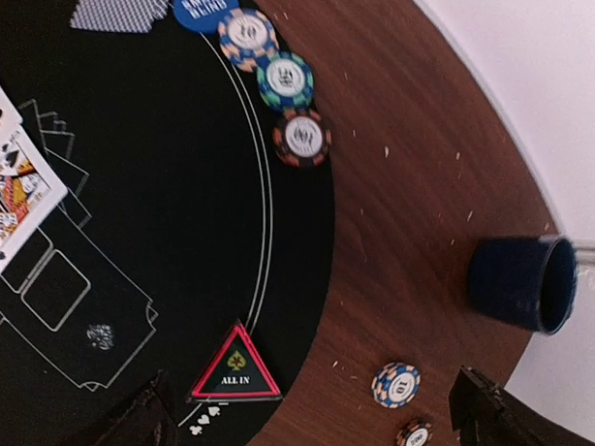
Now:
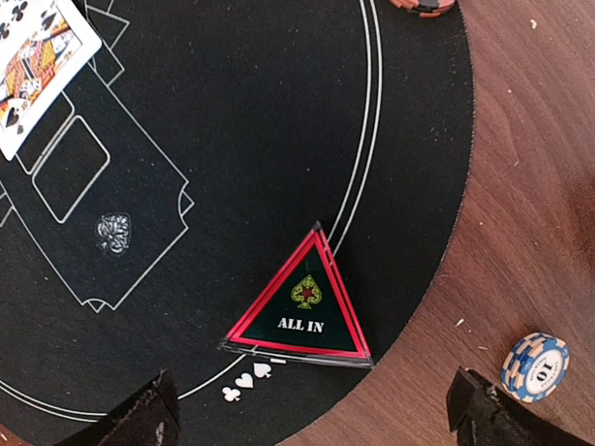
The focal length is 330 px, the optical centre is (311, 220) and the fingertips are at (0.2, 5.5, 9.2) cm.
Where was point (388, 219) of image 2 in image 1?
[281, 310]
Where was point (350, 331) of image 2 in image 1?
[265, 379]
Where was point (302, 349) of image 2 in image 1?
[238, 394]
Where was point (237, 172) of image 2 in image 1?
[184, 291]
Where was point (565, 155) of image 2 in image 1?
[404, 246]
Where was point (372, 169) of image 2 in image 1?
[269, 282]
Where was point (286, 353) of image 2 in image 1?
[228, 398]
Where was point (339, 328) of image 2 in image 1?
[259, 379]
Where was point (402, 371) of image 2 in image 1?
[302, 399]
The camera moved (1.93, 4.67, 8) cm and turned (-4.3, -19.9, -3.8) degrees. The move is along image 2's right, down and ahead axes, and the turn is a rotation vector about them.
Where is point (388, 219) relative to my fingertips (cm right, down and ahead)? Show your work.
Same point in image 1: (281, 310)
Lens distortion: small
Corrected for the turn = (281, 310) rotated by (4.3, 19.9, 3.8) degrees = (392, 287)
Shift in y = 287 - 219 = 68 px
Pixels from centre = 287 - 220 = 67 px
Depth = (focal length · move down - pixels from centre · move ahead) / shift = (330 · 4.67 - 67 · 8) / 68 = (1541.1 - 536) / 68 = 1005.1 / 68 = 14.8 cm
Right of the camera = (x - centre x) · depth / focal length = (388 - 311) · 14.8 / 330 = 3.5 cm
Down from the camera = (y - centre y) · depth / focal length = (219 - 220) · 14.8 / 330 = 0.0 cm
Offset = (right, down, depth) - fingertips = (3.5, 0.0, 14.8) - (0.2, 5.5, 9.2) = (3.3, -5.5, 5.6) cm
Between the fingers? no
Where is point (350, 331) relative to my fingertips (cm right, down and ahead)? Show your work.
Same point in image 1: (265, 379)
Lens distortion: too large to triangulate
Depth by eye ≈ 13.4 cm
Right of the camera ≈ 1.6 cm
Down from the camera ≈ 4.7 cm
Offset = (right, down, depth) - fingertips = (1.6, 4.7, 13.4) - (0.2, 5.5, 9.2) = (1.4, -0.8, 4.2) cm
Between the fingers? no
